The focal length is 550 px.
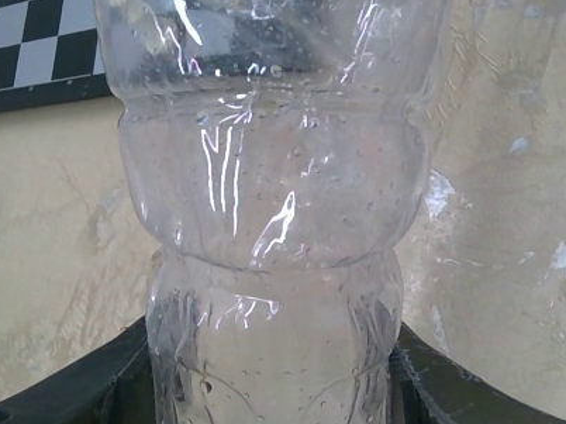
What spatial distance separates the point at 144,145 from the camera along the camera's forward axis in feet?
0.285

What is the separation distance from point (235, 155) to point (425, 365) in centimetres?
4.8

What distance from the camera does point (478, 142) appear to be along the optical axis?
28.4 cm

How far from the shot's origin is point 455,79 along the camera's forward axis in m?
0.297

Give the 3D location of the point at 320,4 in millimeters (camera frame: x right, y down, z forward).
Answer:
(6, -31, 81)

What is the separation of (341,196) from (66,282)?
32.8 centimetres

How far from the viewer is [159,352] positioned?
105 millimetres

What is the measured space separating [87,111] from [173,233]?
13.47 inches

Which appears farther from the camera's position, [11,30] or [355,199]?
[11,30]

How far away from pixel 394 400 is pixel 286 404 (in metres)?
0.018

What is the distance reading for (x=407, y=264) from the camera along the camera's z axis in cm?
28.3

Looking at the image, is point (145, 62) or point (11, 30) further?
point (11, 30)

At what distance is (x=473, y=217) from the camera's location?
275mm

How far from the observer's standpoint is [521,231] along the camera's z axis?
0.265m

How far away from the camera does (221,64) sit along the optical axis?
80 millimetres

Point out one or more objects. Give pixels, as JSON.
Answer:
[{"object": "clear crumpled bottle", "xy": [272, 155]}]

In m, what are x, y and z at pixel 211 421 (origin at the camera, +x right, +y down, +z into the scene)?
(-0.011, 0.033, 0.086)

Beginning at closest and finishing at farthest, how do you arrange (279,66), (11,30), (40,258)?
(279,66) → (40,258) → (11,30)
